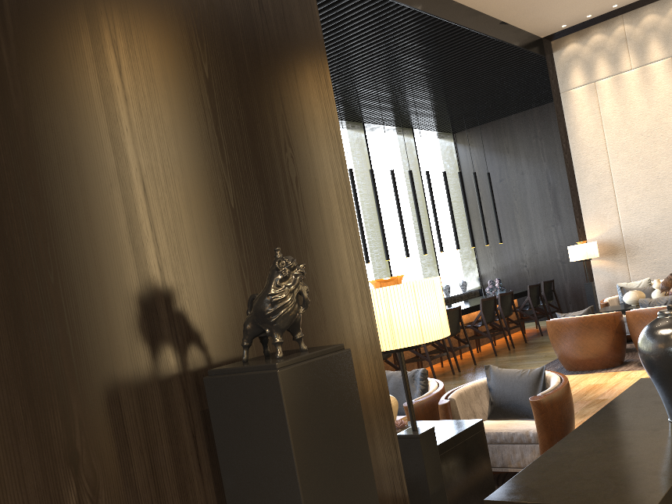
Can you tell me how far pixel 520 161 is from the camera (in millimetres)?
13049

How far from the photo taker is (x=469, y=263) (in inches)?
545

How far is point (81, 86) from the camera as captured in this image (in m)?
1.50

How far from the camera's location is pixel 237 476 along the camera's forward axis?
149cm

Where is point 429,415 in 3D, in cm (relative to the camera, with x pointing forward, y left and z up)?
(428, -59, -103)

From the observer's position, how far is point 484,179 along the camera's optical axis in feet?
44.4

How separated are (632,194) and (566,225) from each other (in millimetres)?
3653

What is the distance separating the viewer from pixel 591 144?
9229 millimetres

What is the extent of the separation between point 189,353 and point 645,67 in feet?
28.5

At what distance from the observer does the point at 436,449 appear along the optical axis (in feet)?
7.90

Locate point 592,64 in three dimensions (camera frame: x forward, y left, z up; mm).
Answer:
(9153, -3379, 2462)

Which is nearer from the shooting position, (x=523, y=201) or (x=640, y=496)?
(x=640, y=496)

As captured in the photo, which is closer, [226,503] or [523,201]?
[226,503]

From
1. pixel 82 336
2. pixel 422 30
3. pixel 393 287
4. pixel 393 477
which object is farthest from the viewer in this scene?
pixel 422 30

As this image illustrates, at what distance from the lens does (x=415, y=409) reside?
167 inches

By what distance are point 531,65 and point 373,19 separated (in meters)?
3.61

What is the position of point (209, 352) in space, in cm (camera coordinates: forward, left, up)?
(163, 30, -24)

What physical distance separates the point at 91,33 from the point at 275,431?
94 centimetres

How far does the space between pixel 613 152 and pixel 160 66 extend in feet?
27.8

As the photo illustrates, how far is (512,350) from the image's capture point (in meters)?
9.74

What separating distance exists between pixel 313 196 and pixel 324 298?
0.30 metres

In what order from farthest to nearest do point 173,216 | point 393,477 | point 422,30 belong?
point 422,30, point 393,477, point 173,216

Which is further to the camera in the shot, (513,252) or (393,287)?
(513,252)
